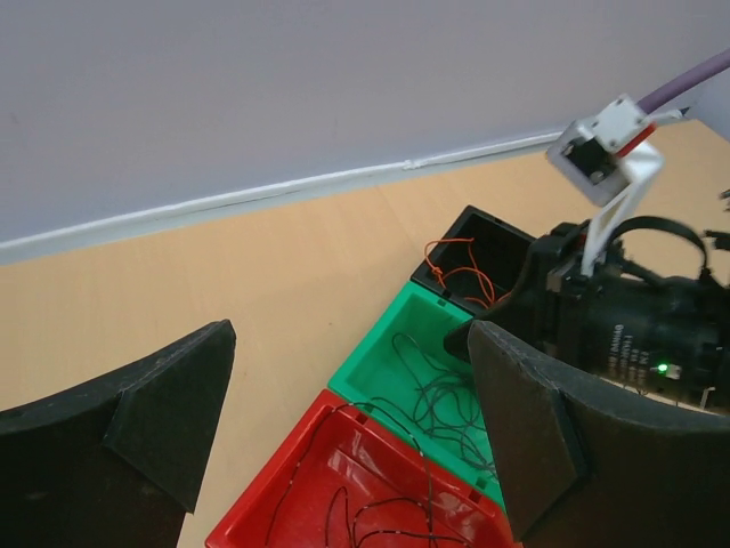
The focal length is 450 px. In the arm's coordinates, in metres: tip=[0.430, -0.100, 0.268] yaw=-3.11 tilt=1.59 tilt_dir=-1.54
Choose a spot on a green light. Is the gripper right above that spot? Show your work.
Green light: at (662, 368)
Spot straight below the gripper: (334, 509)
Gap right in the picture ≈ 0.147 m
Gap up in the picture ≈ 0.016 m
Picture right, in the arm's axes = (cos(yaw), sin(yaw)) = (cos(-3.11), sin(-3.11)) = (-1.000, -0.032)
Picture up, in the arm's axes = (-sin(yaw), cos(yaw)) = (0.032, -1.000)
Move = gap right × picture right + gap up × picture up = 0.147 × (-1.000, -0.032) + 0.016 × (0.032, -1.000) = (-0.146, -0.021) m
Target = tip + move = (0.430, -0.100) + (-0.146, -0.021) = (0.284, -0.121) m
Length of the move = √((-0.146)² + (-0.021)²) = 0.148 m
Lined up (within 0.02 m)? 0.148 ≥ 0.02, so no
